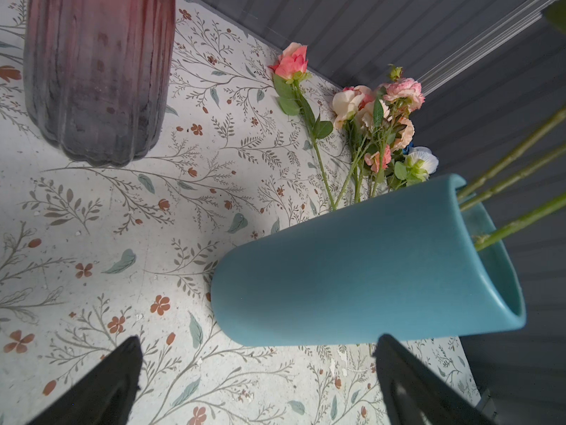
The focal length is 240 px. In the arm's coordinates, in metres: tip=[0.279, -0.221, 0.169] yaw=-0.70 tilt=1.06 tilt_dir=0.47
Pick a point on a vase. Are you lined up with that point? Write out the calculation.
Vase: at (379, 267)
Spot straight below the gripper: (158, 344)
Offset right in the picture ≈ 0.050 m
Offset up in the picture ≈ 0.030 m
Picture right, in the arm's axes = (cos(yaw), sin(yaw)) = (cos(-0.70), sin(-0.70)) = (0.765, -0.644)
Picture up, in the arm's axes = (-sin(yaw), cos(yaw)) = (0.644, 0.765)
Move = offset right · picture right + offset up · picture up = 0.050 · (0.765, -0.644) + 0.030 · (0.644, 0.765) = (0.058, -0.009) m
Goal = tip + move = (0.279, -0.221) + (0.058, -0.009) = (0.337, -0.230) m
Length of the move = √(0.058² + (-0.009)²) = 0.059 m
Lined up (within 0.02 m)? 0.059 ≥ 0.02, so no
